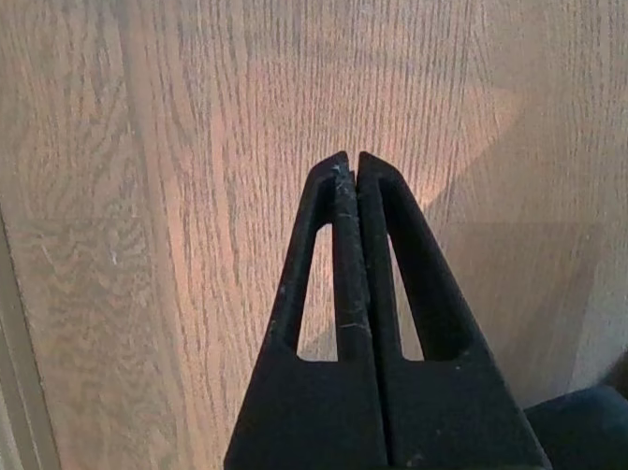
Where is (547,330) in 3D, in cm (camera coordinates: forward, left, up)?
(56.3, -21.0, -8.6)

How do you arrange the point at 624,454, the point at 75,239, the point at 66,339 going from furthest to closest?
the point at 66,339 > the point at 75,239 > the point at 624,454

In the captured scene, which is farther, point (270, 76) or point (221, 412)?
point (221, 412)

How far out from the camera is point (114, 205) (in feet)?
1.638

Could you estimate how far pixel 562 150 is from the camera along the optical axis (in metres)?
0.486

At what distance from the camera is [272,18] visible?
435 millimetres

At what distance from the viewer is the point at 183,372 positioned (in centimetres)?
58.1

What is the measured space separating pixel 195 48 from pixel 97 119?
9.5 centimetres

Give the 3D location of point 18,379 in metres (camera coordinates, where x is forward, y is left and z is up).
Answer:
(0.542, 0.264, -0.129)

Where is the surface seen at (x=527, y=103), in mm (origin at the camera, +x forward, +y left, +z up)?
(468, -163, 101)

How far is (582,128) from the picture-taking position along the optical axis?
1.565 ft

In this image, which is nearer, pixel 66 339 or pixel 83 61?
pixel 83 61

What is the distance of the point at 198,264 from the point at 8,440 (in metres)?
0.232

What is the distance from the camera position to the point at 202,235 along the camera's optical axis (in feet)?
1.687

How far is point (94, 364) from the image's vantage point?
1.885 feet

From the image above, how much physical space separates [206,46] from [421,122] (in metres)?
0.174

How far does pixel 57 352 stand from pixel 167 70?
0.291 metres

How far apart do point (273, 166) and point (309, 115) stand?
51 millimetres

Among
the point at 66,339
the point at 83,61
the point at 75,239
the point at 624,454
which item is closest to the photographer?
the point at 624,454

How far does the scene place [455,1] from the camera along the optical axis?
432 mm

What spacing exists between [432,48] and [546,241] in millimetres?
194

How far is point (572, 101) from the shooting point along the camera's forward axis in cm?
46.8
